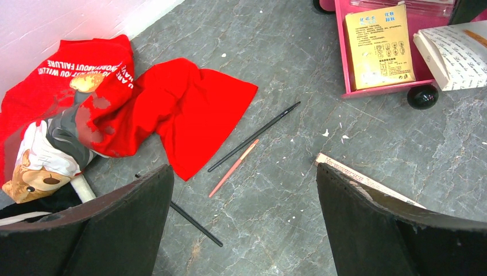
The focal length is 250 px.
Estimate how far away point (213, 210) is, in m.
0.334
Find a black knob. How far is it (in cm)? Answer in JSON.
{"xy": [423, 94], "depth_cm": 27.8}
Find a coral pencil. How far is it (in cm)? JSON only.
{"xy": [240, 159], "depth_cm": 34.2}
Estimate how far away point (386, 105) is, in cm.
33.0
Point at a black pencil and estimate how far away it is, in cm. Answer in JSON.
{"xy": [286, 111], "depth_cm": 35.0}
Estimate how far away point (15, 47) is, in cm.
38.1
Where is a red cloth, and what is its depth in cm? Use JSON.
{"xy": [185, 102], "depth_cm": 38.2}
